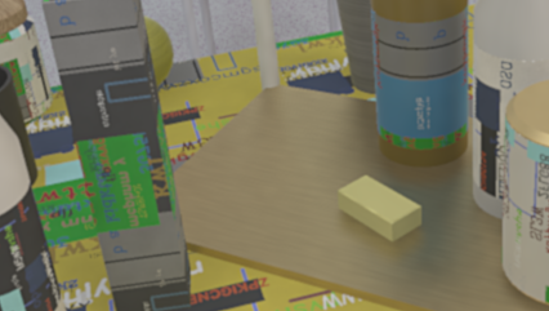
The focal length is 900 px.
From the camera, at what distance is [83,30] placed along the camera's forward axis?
44.8 cm

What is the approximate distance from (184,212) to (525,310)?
0.235 metres

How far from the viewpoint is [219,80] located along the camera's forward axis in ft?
2.619

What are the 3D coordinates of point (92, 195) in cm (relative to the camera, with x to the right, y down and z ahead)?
(-10.1, 2.2, 49.9)

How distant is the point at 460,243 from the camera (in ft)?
1.843

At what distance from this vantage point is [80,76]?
0.461 m

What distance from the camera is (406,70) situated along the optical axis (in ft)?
1.964

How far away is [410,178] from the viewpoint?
62.6cm

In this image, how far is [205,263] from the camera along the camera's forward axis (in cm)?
58.2

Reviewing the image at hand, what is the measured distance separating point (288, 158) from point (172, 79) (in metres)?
0.191

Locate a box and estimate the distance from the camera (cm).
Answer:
[120, 136], 48.1 cm

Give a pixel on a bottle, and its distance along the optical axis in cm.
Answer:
(420, 38), 58.3 cm

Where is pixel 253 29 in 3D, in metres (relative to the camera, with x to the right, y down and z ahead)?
(-0.069, -0.410, 2.904)

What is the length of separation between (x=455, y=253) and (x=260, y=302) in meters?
0.122

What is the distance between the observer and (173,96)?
0.782 meters
